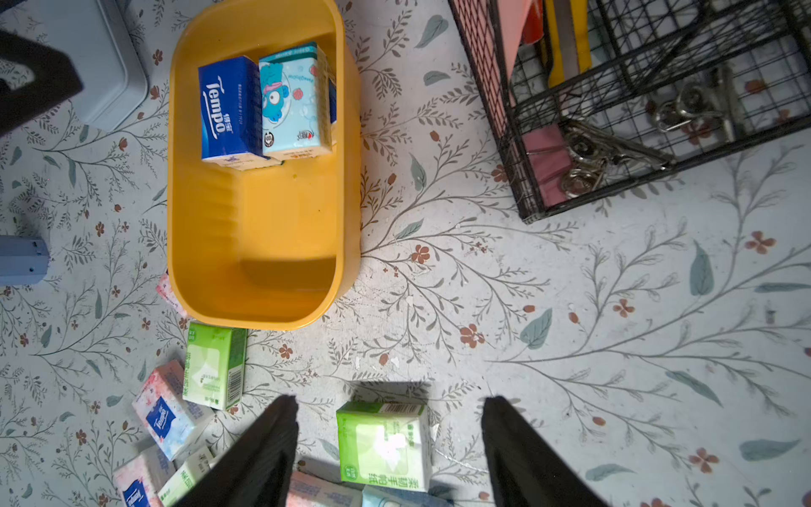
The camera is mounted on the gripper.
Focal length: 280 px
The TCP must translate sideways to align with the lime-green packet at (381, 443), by 1.0 cm left.
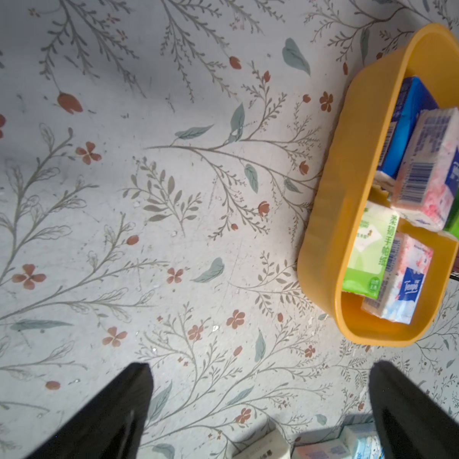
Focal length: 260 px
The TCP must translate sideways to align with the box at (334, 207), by 6.2 cm right.
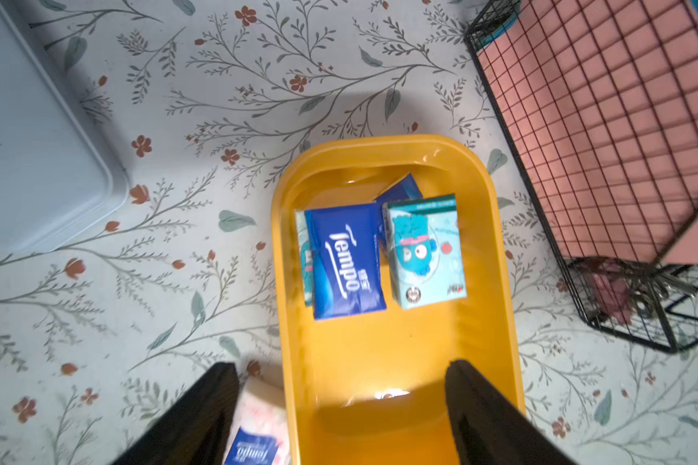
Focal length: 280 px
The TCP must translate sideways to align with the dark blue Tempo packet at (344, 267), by 0.5 cm right.
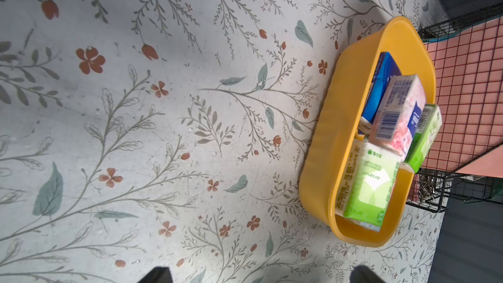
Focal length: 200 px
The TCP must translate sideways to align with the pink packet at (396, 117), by 14.1 cm right.
